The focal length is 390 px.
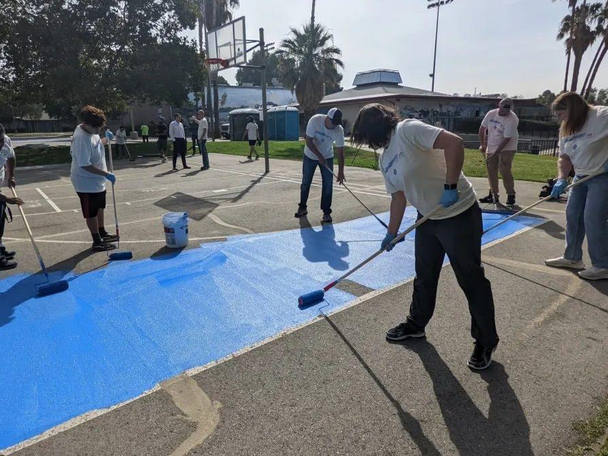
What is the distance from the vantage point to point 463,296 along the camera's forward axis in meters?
4.13

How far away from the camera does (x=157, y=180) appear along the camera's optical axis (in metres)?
12.2

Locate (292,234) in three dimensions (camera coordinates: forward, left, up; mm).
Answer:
(6349, 194, -97)

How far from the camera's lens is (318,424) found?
237cm

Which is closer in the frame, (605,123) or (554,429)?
(554,429)

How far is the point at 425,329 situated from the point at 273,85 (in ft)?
187

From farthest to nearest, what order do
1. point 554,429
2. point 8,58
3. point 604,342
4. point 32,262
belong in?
point 8,58
point 32,262
point 604,342
point 554,429

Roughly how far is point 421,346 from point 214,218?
5047mm

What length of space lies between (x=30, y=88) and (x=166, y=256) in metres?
20.3

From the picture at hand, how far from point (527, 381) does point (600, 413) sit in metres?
0.41

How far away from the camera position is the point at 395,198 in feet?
10.7

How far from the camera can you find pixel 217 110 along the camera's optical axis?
3155 cm

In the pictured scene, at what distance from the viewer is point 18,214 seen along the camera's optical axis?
779cm

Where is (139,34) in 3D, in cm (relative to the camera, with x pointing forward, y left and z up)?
(2095, 906, 1061)

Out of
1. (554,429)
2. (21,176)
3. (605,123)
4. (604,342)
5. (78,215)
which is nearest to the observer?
(554,429)

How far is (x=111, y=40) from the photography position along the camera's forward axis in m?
20.4

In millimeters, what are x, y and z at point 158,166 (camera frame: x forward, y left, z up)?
(15822, 6038, 2544)

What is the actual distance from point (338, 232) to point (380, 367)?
12.1 ft

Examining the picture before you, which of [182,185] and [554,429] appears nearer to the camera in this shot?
[554,429]

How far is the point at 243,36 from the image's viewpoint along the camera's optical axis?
1382cm

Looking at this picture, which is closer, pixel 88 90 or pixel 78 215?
pixel 78 215

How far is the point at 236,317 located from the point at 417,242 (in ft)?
5.76

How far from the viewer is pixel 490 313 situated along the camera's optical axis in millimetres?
2837
